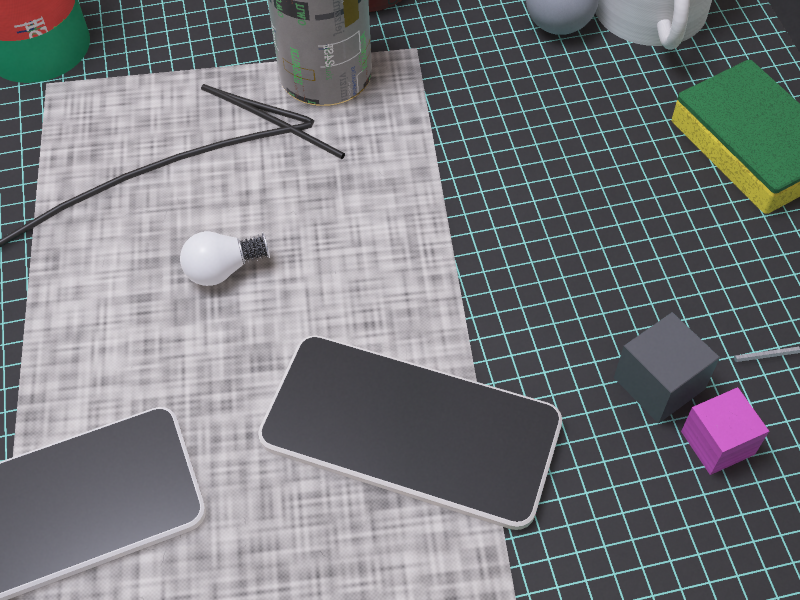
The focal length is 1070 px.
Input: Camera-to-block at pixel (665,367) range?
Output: Around 23.0 inches.
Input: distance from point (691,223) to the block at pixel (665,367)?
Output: approx 5.5 inches
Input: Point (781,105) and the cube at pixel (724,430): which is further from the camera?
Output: Point (781,105) is further away.
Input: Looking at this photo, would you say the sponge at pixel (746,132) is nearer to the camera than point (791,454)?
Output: no
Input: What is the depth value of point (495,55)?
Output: It's about 30.4 inches away.
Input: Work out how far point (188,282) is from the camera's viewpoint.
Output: Its depth is about 26.2 inches.
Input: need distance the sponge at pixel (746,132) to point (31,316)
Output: About 18.4 inches apart.
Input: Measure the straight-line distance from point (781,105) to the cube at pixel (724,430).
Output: It's about 9.9 inches.
